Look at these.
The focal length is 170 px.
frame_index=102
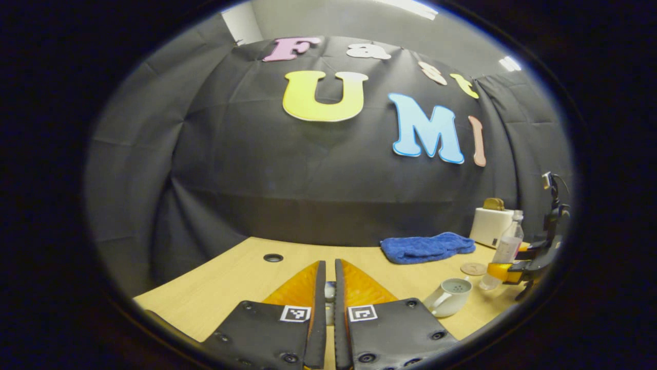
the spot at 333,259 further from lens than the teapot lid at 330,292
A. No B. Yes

B. Yes

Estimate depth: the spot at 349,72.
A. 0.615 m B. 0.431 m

A. 0.615 m

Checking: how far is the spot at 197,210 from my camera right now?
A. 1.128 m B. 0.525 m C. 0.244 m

B. 0.525 m

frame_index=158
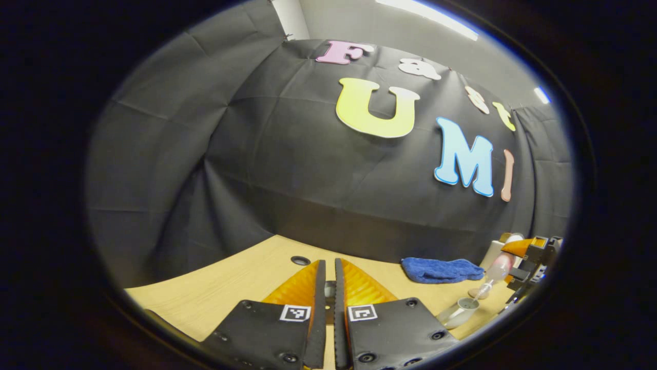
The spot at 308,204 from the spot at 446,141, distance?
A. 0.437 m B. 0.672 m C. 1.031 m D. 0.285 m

B. 0.672 m

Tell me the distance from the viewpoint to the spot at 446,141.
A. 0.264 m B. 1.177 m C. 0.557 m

C. 0.557 m

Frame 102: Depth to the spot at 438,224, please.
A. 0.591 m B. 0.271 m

A. 0.591 m

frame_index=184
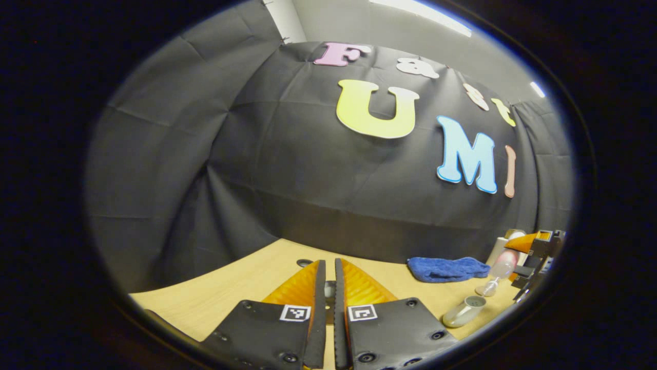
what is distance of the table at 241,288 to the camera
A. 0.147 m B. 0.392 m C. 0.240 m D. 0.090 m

C. 0.240 m

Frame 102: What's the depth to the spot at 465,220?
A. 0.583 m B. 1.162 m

A. 0.583 m

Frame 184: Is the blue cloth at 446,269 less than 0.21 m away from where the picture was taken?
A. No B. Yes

A. No

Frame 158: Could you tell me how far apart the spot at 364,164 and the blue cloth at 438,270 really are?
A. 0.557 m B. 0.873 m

A. 0.557 m

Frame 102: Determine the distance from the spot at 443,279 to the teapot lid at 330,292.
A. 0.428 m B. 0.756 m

A. 0.428 m

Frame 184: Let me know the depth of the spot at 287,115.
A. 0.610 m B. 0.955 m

A. 0.610 m

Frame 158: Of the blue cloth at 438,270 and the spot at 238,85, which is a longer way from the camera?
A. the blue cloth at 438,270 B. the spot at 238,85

B. the spot at 238,85

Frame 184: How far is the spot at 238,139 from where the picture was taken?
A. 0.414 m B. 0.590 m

B. 0.590 m

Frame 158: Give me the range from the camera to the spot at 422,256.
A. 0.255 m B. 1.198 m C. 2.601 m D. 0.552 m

D. 0.552 m

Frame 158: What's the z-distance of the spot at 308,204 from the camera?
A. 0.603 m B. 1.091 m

A. 0.603 m

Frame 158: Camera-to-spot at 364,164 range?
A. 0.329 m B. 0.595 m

B. 0.595 m

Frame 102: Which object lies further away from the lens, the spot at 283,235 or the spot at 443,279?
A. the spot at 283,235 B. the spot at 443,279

A. the spot at 283,235

